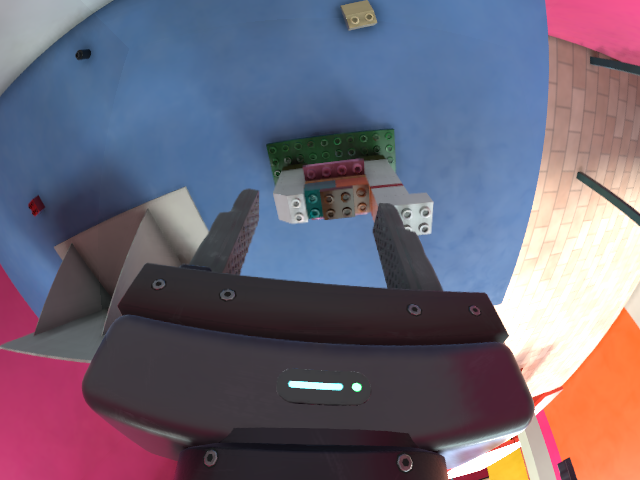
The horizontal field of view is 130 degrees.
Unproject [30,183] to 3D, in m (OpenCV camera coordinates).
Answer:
(-0.588, -0.115, 0.349)

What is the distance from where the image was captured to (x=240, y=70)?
0.28 metres

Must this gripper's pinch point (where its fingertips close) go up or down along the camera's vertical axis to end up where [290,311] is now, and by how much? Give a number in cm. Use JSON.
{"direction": "down", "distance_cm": 3.5}

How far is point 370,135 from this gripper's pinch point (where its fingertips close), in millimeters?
206

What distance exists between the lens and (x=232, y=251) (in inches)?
4.26

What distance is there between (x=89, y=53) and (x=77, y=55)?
1.9 centimetres

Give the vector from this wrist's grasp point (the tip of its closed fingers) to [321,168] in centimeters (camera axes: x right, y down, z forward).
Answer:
(0.3, -5.7, 12.2)

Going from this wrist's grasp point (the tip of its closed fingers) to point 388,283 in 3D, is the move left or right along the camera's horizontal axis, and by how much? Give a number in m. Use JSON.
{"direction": "right", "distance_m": 0.032}

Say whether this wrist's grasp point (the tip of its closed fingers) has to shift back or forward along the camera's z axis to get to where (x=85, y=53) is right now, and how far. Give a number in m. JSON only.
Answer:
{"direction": "forward", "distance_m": 0.070}

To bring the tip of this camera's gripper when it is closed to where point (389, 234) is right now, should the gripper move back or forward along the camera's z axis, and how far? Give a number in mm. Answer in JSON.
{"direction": "back", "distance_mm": 29}

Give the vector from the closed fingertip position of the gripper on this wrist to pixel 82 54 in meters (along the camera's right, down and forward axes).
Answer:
(-0.325, -0.238, 0.066)

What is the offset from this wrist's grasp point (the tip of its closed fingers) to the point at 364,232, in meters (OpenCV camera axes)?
(0.067, 0.006, 0.249)

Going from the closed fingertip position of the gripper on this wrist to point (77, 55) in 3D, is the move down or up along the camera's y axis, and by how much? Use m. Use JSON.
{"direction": "up", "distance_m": 0.239}

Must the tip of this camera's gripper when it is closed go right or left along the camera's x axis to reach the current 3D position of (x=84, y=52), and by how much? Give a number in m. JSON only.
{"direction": "left", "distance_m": 0.325}

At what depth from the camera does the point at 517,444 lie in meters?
1.50

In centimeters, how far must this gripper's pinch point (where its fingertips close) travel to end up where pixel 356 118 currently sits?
20.9

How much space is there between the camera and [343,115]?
0.32 m

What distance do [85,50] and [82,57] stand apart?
12mm

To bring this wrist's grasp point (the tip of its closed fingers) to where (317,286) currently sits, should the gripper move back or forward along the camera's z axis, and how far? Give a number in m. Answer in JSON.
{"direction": "back", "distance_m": 0.086}
